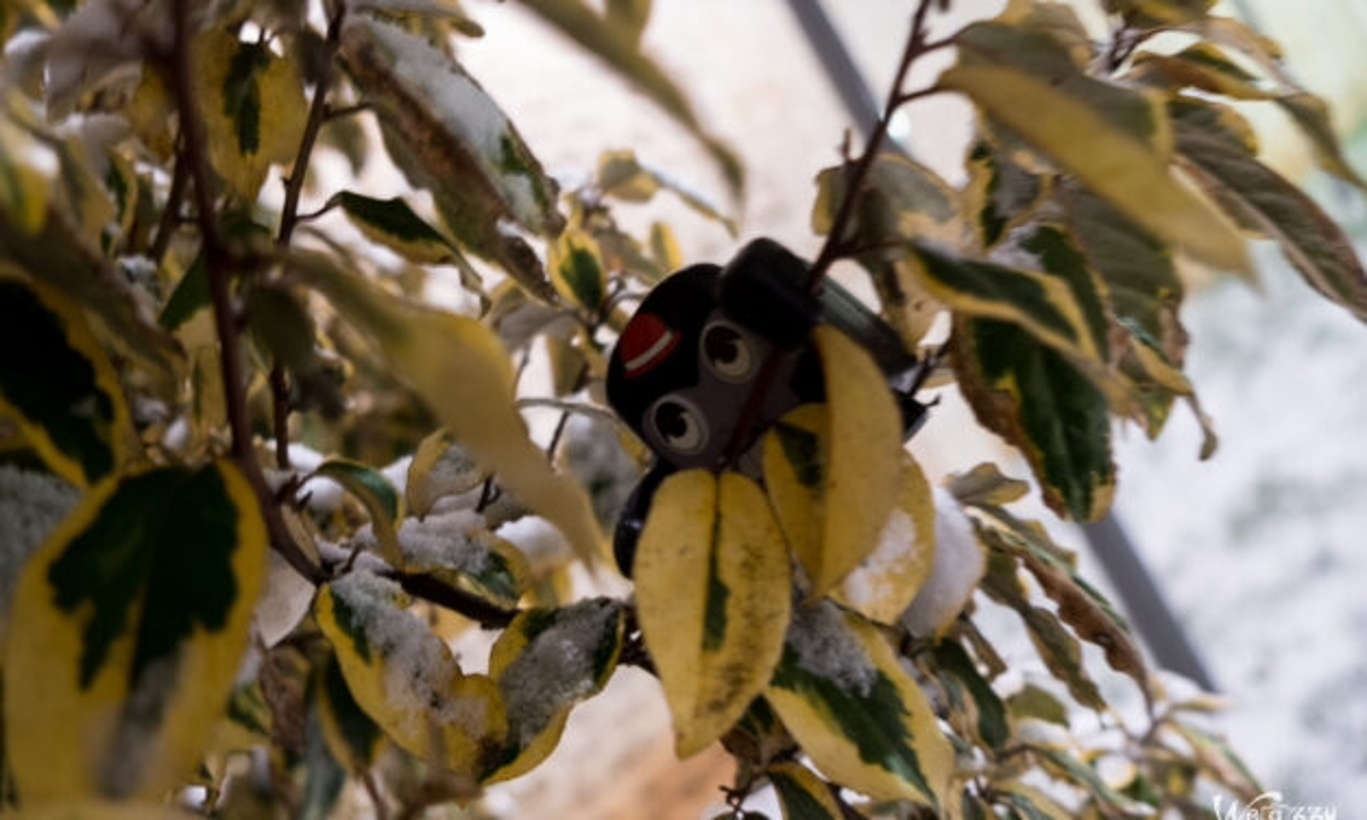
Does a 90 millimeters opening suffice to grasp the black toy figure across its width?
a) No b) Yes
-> b
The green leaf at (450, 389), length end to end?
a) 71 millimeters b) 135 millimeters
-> a
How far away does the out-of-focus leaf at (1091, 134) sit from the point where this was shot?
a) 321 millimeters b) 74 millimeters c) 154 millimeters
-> a
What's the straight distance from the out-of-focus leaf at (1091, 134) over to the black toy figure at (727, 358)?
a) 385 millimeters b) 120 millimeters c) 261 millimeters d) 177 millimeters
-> b
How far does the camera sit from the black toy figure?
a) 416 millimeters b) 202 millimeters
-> a
